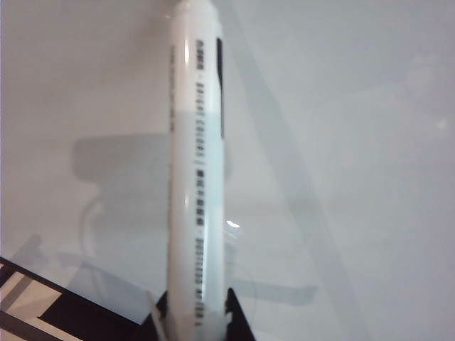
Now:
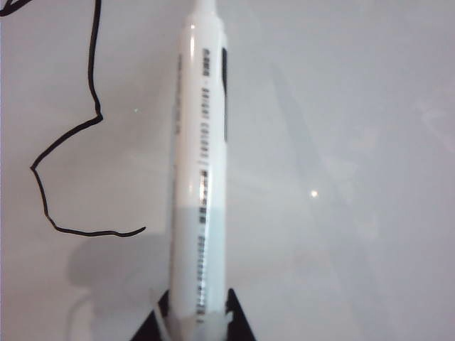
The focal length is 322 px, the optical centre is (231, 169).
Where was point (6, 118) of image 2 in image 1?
out of view
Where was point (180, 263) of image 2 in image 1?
moved
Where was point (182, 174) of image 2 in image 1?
moved
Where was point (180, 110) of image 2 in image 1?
moved
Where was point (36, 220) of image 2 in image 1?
out of view
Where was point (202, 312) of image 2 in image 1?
moved
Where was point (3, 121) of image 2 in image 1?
out of view
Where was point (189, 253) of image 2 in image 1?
moved
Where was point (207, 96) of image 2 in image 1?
moved
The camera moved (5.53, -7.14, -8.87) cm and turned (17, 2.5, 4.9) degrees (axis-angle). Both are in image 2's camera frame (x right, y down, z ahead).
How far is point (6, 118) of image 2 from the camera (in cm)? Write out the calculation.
Match in image 1: out of view, so can't triangulate
Depth ≈ 17.1 cm
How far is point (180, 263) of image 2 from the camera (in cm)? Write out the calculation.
Match in image 1: it moved, so can't triangulate
Depth ≈ 8.3 cm
